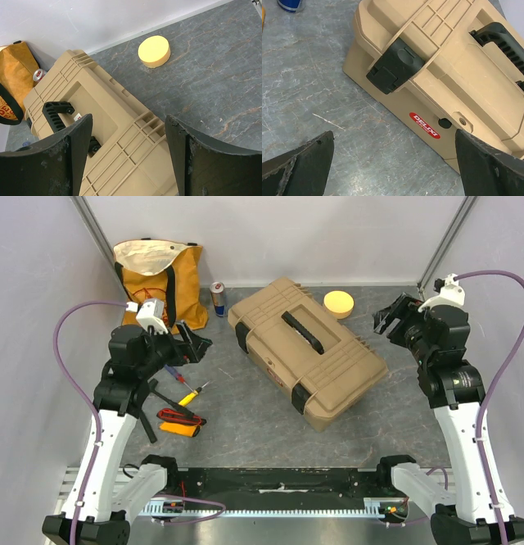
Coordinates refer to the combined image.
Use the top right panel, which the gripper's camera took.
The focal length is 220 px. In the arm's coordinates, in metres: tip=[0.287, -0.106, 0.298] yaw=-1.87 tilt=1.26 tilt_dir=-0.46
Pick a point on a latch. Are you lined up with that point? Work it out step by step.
Latch: pixel (394, 69)
Spot straight below the gripper: (324, 169)
Offset right in the picture ≈ 0.056 m
Offset up in the picture ≈ 0.125 m
Picture right, in the arm's axes = (cos(yaw), sin(yaw)) = (cos(-1.87), sin(-1.87)) = (-0.295, -0.956)
Picture up, in the arm's axes = (-sin(yaw), cos(yaw)) = (0.956, -0.295)
Move = offset right × picture right + offset up × picture up = 0.056 × (-0.295, -0.956) + 0.125 × (0.956, -0.295) = (0.103, -0.090) m
Target = tip + move = (0.287, -0.106) + (0.103, -0.090) = (0.390, -0.196) m
Length of the move = √(0.103² + (-0.090)²) = 0.137 m
Lined up (within 0.02 m)? 0.137 ≥ 0.02, so no
